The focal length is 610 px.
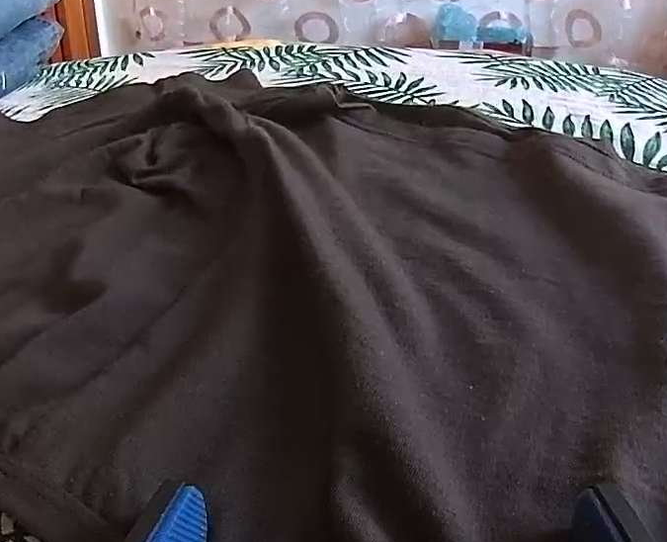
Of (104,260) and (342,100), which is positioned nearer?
(104,260)

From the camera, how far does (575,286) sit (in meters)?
0.14

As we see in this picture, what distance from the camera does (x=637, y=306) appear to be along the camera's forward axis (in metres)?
0.14

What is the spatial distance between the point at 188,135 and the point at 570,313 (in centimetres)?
14.2

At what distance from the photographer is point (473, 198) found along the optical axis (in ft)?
0.59

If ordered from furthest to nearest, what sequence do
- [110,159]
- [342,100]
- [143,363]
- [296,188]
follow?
1. [342,100]
2. [110,159]
3. [296,188]
4. [143,363]

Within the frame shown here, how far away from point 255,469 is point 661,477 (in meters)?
0.07

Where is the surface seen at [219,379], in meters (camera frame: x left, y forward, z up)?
(0.022, 0.116, -0.020)

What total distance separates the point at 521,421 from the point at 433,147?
124mm

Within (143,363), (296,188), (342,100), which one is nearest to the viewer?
(143,363)

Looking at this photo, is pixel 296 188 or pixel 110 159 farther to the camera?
pixel 110 159

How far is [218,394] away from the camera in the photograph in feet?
0.37

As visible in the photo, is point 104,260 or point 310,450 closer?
point 310,450

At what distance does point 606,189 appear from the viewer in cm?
18.3

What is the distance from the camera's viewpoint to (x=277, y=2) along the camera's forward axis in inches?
80.52

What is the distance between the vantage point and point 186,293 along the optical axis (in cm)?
13.9

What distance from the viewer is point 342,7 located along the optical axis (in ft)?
6.58

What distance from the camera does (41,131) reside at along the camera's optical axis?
0.848 ft

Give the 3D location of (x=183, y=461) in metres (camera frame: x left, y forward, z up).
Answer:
(0.026, 0.100, -0.032)

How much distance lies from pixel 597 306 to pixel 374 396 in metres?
0.07

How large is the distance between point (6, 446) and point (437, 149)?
0.16 m

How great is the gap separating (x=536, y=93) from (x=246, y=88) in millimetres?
138

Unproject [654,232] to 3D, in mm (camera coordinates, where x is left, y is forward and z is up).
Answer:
(-94, 164, 13)
